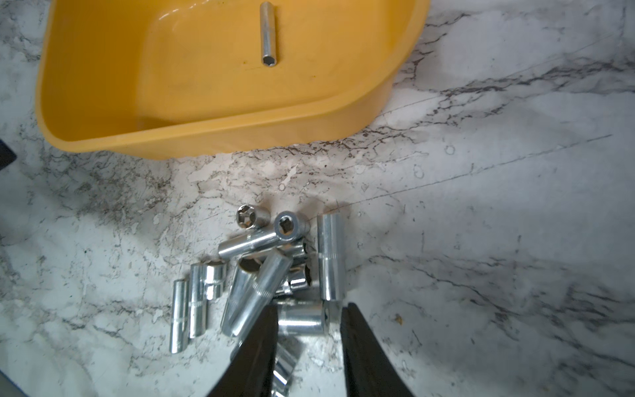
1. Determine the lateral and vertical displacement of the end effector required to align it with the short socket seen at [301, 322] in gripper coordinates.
left: 0.6 cm and down: 3.8 cm
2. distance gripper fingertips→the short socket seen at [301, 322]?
around 4.6 cm
